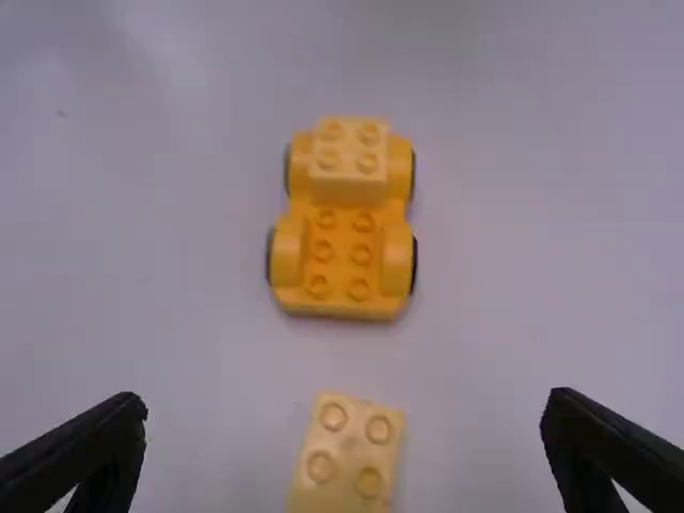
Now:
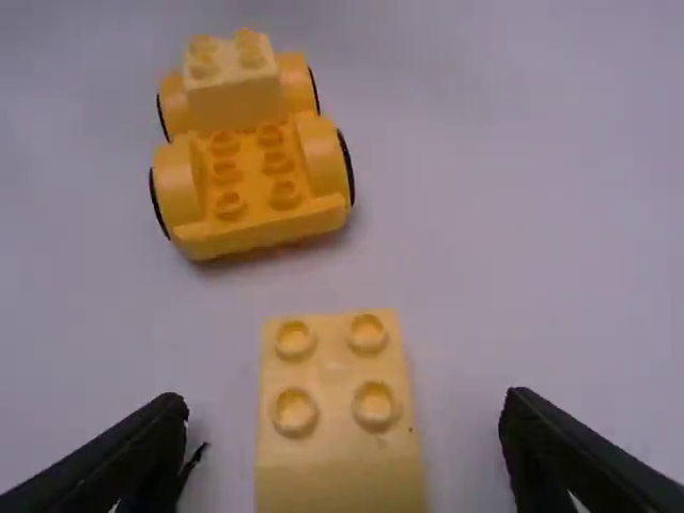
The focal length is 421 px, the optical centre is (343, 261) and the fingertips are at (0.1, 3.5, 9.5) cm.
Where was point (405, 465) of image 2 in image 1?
out of view
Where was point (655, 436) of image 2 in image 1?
out of view
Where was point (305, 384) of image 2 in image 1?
[331, 451]
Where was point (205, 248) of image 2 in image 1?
[295, 308]
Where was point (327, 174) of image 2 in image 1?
[393, 285]
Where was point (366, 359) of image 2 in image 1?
[373, 447]
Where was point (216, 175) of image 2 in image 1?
[315, 252]
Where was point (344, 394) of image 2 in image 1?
[353, 467]
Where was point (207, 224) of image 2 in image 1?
[300, 293]
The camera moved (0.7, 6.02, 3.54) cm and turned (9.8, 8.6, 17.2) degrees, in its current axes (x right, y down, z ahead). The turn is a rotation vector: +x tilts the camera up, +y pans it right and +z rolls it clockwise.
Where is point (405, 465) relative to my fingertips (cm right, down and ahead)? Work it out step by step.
Match in image 1: out of view, so can't triangulate
Depth ≈ 8.1 cm
Right of the camera = (x - centre x) × depth / focal length = (405 - 343) × 8.1 / 421 = 1.2 cm
Down from the camera = (y - centre y) × depth / focal length = (465 - 261) × 8.1 / 421 = 3.9 cm
Offset = (right, down, depth) - fingertips = (1.2, 3.9, 8.1) - (0.1, 3.5, 9.5) = (1.1, 0.4, -1.4) cm
Between the fingers? yes
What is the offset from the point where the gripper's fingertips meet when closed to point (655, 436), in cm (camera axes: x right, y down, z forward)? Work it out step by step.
Match in image 1: out of view, so can't triangulate
Depth ≈ 9.9 cm
Right of the camera = (x - centre x) × depth / focal length = (655 - 343) × 9.9 / 421 = 7.3 cm
Down from the camera = (y - centre y) × depth / focal length = (436 - 261) × 9.9 / 421 = 4.1 cm
Offset = (right, down, depth) - fingertips = (7.3, 4.1, 9.9) - (0.1, 3.5, 9.5) = (7.2, 0.6, 0.4) cm
Between the fingers? no
